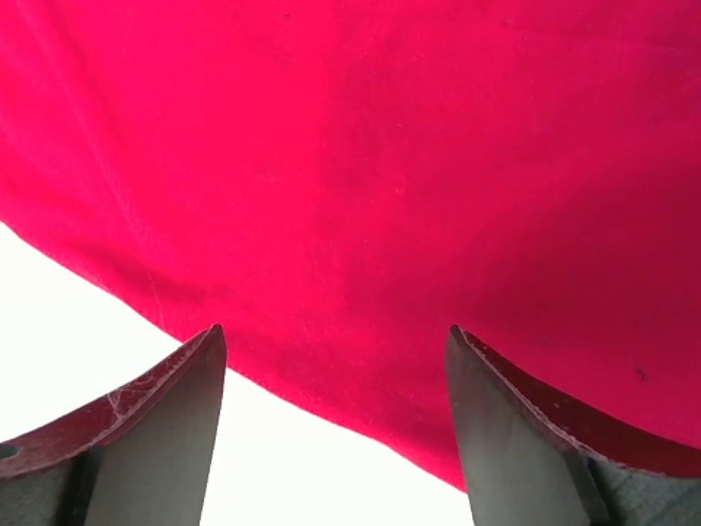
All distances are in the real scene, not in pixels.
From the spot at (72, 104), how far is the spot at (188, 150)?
Approximately 64 millimeters.
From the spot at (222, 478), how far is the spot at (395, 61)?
Approximately 172 millimeters.
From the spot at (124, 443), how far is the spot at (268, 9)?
Approximately 142 millimeters.
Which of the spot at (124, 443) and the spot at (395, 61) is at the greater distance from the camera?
The spot at (395, 61) sits farther back.
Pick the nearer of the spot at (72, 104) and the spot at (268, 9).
The closer one is the spot at (268, 9).
